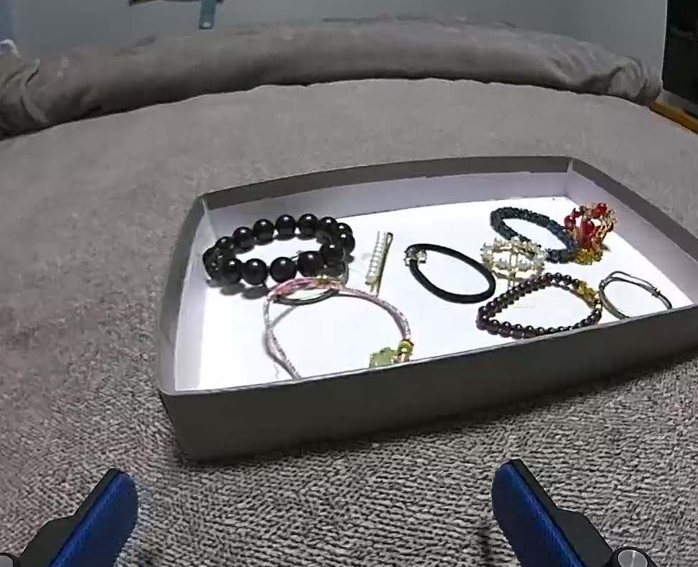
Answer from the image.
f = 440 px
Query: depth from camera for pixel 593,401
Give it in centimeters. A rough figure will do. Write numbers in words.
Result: sixteen centimetres
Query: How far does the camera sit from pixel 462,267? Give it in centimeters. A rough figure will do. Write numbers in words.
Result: twenty-five centimetres
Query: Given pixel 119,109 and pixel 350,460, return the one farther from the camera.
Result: pixel 119,109
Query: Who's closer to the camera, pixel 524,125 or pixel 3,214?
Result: pixel 3,214
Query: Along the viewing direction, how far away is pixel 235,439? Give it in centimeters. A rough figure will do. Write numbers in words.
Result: fourteen centimetres
